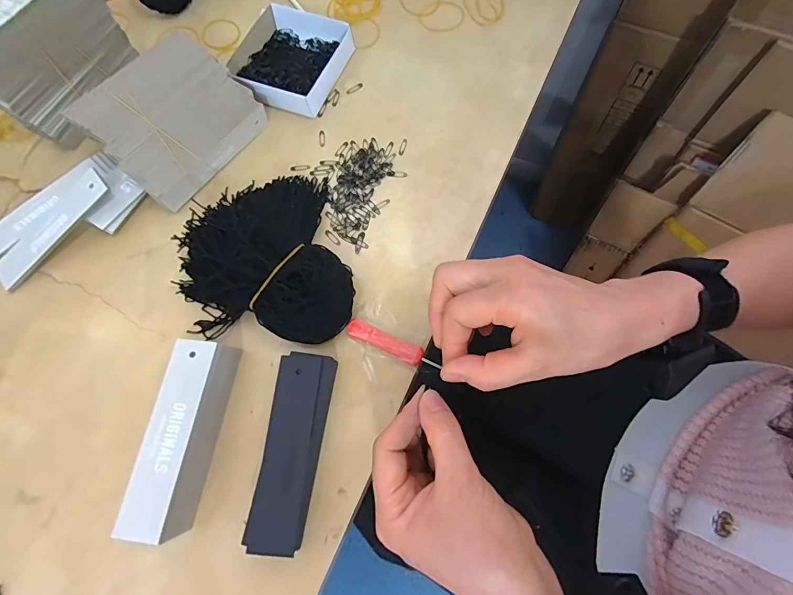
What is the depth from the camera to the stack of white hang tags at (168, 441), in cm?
27.4
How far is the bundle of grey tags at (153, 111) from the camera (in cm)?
35.7
